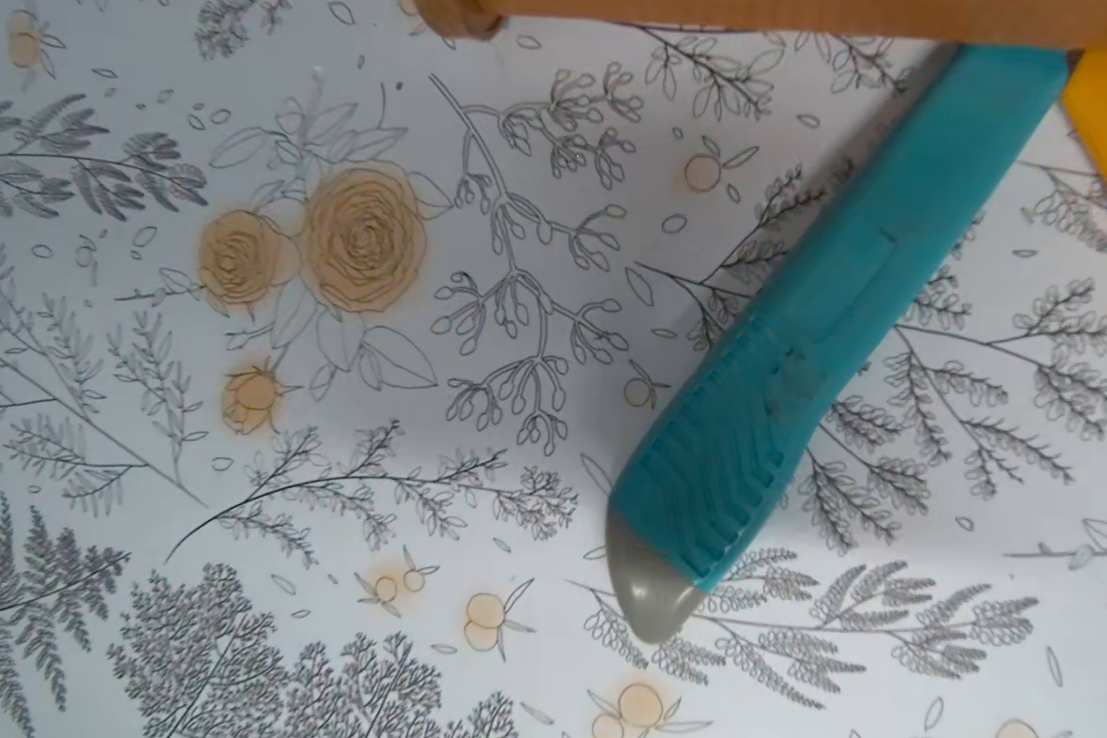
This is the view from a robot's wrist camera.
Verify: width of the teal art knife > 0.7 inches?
yes
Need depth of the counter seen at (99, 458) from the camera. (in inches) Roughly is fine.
8 inches
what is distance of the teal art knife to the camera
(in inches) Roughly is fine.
6 inches
